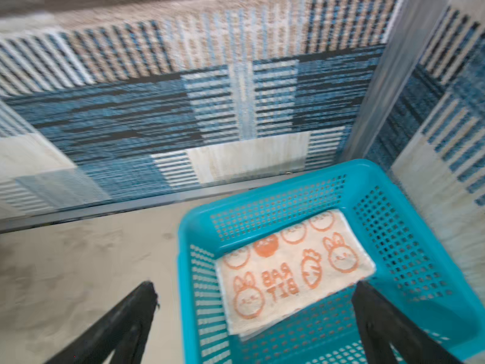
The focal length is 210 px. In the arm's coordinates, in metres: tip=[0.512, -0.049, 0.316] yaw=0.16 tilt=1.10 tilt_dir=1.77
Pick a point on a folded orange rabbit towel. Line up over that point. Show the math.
Folded orange rabbit towel: pixel (295, 270)
Going straight down, the gripper lands at: (264, 327)
Error right in the image ≈ 0.056 m
Error up in the image ≈ 0.076 m
Image right, in the arm's axes = (cos(yaw), sin(yaw)) = (cos(0.16), sin(0.16)) = (0.987, 0.159)
Image up, in the arm's axes = (-sin(yaw), cos(yaw)) = (-0.159, 0.987)
Move = error right · image right + error up · image up = 0.056 · (0.987, 0.159) + 0.076 · (-0.159, 0.987) = (0.043, 0.084) m
Goal = tip + move = (0.512, -0.049) + (0.043, 0.084) = (0.555, 0.035) m
Distance to move = √(0.043² + 0.084²) = 0.094 m
Lined up to begin with (within 0.02 m)? 0.094 ≥ 0.02, so no
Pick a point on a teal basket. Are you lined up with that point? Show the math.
Teal basket: pixel (401, 240)
Going straight down, the gripper lands at: (264, 327)
Error right in the image ≈ 0.220 m
Error up in the image ≈ 0.102 m
Image right, in the arm's axes = (cos(yaw), sin(yaw)) = (cos(0.16), sin(0.16)) = (0.987, 0.159)
Image up, in the arm's axes = (-sin(yaw), cos(yaw)) = (-0.159, 0.987)
Move = error right · image right + error up · image up = 0.220 · (0.987, 0.159) + 0.102 · (-0.159, 0.987) = (0.201, 0.136) m
Goal = tip + move = (0.512, -0.049) + (0.201, 0.136) = (0.713, 0.087) m
Distance to move = √(0.201² + 0.136²) = 0.243 m
Lined up (within 0.02 m)? 0.243 ≥ 0.02, so no
